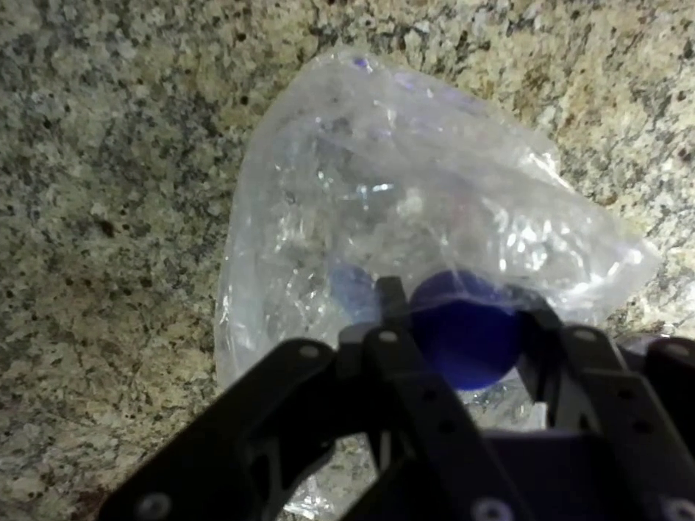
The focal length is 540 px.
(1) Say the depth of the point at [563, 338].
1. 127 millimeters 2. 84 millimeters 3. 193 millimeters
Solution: 1. 127 millimeters
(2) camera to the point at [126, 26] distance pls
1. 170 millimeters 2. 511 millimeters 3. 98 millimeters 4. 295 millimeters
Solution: 4. 295 millimeters
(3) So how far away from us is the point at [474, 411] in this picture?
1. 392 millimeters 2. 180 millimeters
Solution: 1. 392 millimeters
